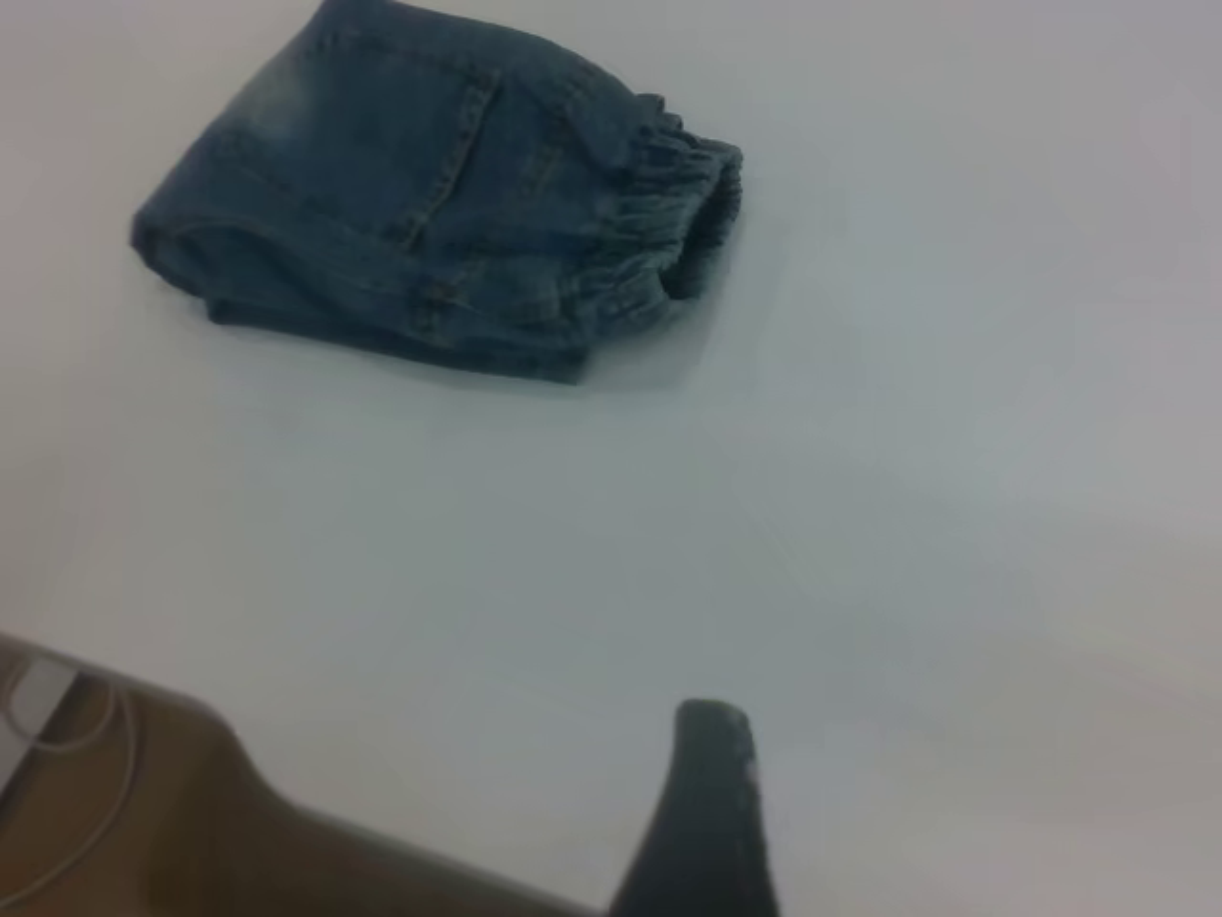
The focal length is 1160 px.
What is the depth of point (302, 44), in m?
0.658
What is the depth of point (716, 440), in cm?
53.4
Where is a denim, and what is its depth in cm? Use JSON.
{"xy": [430, 186], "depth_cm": 59.4}
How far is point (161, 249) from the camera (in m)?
0.576
